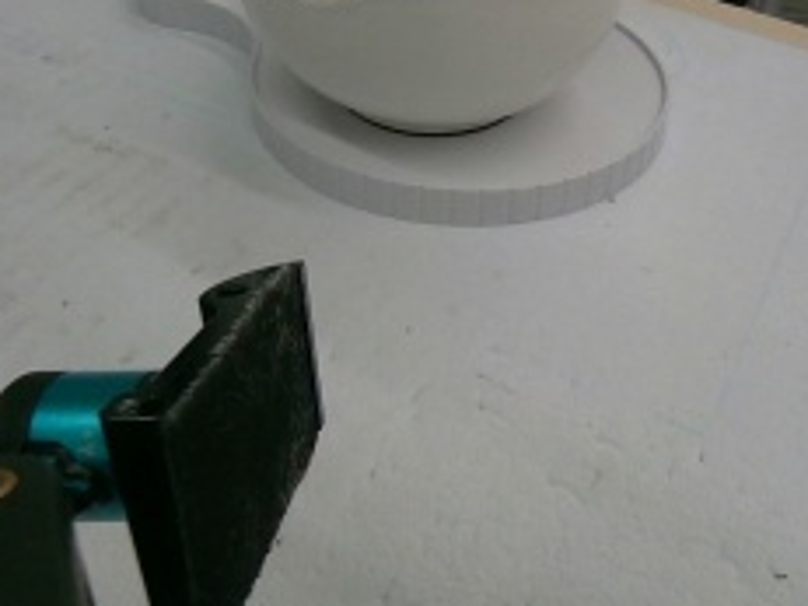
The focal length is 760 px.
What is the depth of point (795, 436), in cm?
21.2
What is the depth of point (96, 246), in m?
0.240
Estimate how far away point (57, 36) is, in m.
0.326
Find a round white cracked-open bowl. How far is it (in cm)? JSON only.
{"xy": [435, 26], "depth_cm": 21.7}
